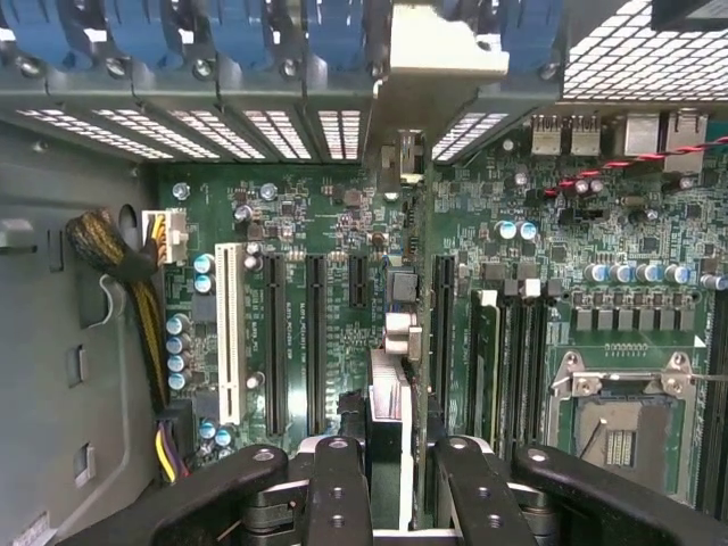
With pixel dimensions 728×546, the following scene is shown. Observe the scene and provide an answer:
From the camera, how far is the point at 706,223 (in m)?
0.220

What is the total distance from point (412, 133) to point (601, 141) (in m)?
0.125

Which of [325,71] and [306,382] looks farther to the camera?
[306,382]

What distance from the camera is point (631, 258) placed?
221mm

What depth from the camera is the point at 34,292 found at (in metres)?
0.140

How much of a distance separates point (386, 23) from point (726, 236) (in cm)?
21.9

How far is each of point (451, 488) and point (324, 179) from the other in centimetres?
15.8

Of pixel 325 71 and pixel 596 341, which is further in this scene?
pixel 596 341

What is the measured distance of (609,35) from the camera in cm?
12.0

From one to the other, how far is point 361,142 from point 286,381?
12.2 cm

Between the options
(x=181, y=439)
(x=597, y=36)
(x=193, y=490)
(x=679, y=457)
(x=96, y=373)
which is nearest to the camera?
(x=193, y=490)

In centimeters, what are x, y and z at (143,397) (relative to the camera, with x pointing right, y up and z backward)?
(-10.4, -5.7, -21.1)

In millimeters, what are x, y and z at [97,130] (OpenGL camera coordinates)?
(-84, 47, -141)

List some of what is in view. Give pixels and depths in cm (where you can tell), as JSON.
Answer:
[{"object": "gpu", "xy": [391, 391], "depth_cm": 12.6}, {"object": "pale metal end bracket", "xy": [439, 85]}, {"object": "green motherboard", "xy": [342, 246], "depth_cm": 21.8}]

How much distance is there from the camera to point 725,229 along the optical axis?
0.220 m

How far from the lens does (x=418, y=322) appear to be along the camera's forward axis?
0.129 m

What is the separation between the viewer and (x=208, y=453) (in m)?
0.222

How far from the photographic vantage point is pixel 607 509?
8.5 centimetres
